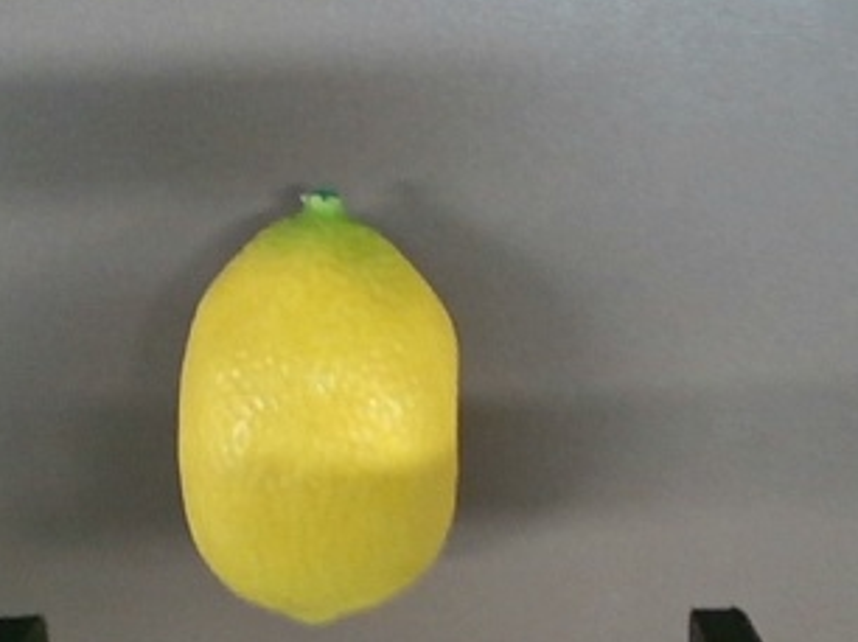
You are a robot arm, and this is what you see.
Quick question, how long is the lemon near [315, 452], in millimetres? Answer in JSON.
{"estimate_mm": 95}
